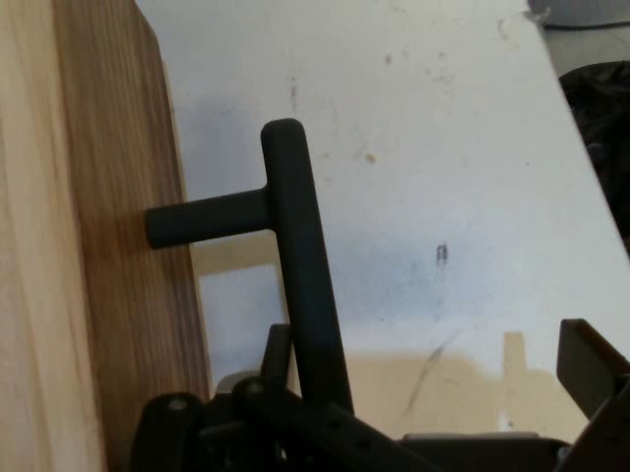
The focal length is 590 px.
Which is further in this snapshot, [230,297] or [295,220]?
[230,297]

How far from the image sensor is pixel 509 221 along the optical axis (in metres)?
0.248

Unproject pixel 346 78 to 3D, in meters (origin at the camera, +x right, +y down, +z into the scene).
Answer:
(0.014, -0.070, 0.265)

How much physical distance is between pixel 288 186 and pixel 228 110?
3.80 inches

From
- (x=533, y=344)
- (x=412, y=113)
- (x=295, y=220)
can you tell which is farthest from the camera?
(x=412, y=113)

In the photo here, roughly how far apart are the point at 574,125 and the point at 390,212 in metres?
0.085

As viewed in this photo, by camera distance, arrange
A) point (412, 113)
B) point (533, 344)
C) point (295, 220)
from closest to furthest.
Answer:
point (295, 220), point (533, 344), point (412, 113)

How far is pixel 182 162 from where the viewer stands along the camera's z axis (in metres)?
0.265

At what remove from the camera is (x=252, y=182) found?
26.1 centimetres

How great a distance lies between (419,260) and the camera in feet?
0.817

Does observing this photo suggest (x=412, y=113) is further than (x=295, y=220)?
Yes

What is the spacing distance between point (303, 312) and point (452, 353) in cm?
9.1

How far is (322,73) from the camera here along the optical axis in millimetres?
266

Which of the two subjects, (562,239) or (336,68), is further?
(336,68)

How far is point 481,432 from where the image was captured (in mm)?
236

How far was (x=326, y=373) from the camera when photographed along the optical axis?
17.4 cm

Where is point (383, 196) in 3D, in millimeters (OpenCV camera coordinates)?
(29, -17, 255)

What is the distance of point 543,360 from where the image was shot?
0.238m

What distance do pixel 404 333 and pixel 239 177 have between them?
9.8cm

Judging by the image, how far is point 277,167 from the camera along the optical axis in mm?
187

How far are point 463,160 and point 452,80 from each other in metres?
0.037

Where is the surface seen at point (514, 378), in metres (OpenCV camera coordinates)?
(0.079, 0.057, 0.238)

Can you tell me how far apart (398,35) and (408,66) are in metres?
0.015
